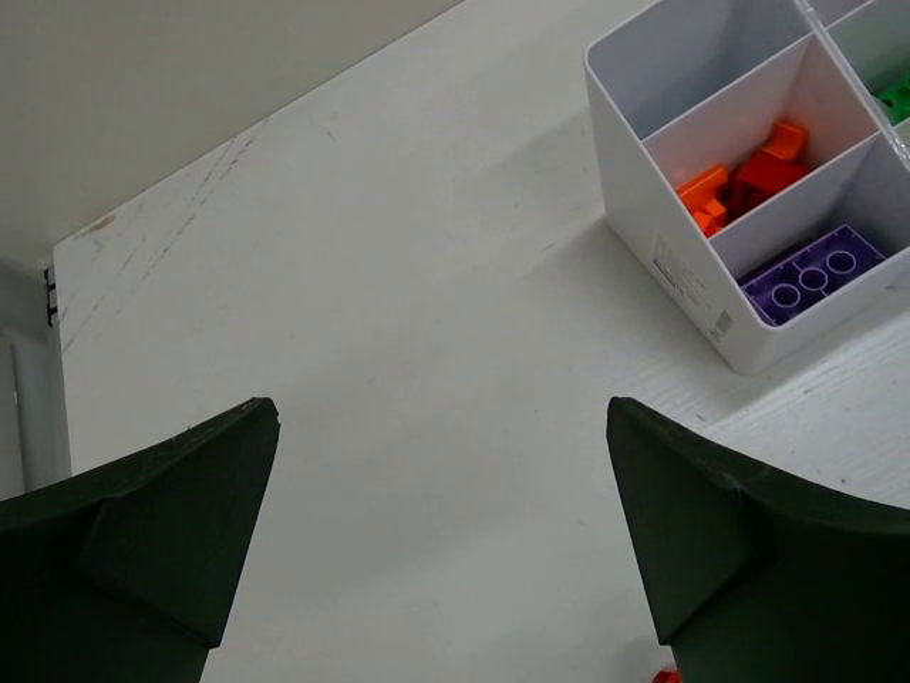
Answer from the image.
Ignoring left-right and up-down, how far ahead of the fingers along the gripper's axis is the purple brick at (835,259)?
I'd say 13.2 cm.
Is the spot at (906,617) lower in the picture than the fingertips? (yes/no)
Yes.
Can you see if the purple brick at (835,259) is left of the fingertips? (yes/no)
no
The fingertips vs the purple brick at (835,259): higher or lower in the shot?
In the shot, the fingertips appear lower than the purple brick at (835,259).
